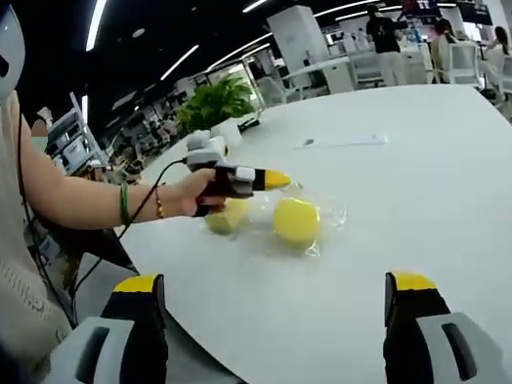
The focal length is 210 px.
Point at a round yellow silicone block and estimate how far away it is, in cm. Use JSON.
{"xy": [296, 216], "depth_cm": 32.8}
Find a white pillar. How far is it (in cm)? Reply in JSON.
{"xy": [296, 30], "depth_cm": 397.9}
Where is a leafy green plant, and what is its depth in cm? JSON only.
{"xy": [222, 101], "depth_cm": 82.3}
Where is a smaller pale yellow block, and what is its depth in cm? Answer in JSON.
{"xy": [222, 223], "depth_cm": 44.0}
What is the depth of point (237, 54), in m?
4.815
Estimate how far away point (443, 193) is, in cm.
27.7
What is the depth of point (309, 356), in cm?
18.2
